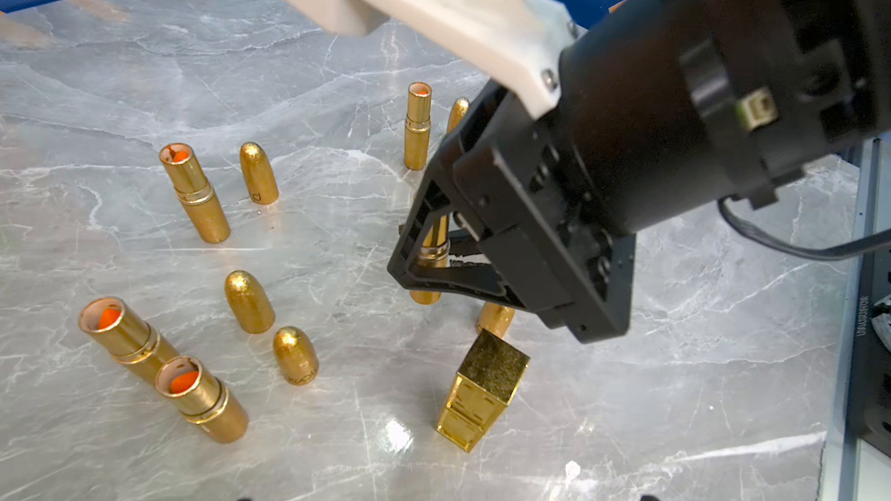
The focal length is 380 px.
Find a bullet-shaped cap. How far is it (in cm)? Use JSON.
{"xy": [245, 294], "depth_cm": 19.8}
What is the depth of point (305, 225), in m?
0.267
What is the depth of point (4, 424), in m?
0.181
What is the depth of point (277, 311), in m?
0.231
